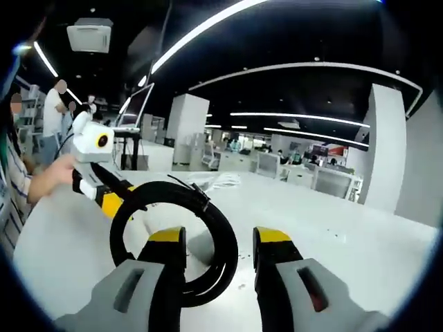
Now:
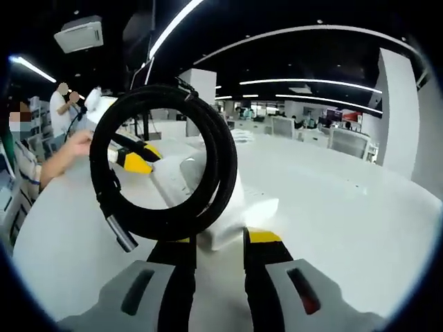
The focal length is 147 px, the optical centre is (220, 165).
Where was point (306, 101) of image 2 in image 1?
[294, 135]
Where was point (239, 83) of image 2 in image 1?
[230, 114]
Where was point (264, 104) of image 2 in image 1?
[251, 136]
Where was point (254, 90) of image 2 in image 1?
[243, 121]
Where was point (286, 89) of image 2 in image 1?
[275, 123]
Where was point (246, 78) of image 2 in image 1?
[237, 109]
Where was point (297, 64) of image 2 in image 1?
[288, 99]
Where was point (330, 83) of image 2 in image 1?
[319, 119]
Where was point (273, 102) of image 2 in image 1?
[261, 134]
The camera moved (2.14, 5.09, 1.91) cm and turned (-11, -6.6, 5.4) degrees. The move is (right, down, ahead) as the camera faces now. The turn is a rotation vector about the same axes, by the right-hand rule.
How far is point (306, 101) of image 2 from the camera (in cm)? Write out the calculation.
Same point in image 1: (294, 135)
Lens distortion: too large to triangulate
Depth ≈ 404.8 cm
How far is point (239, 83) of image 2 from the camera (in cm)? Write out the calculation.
Same point in image 1: (230, 114)
Lens distortion: too large to triangulate
Depth ≈ 475.3 cm
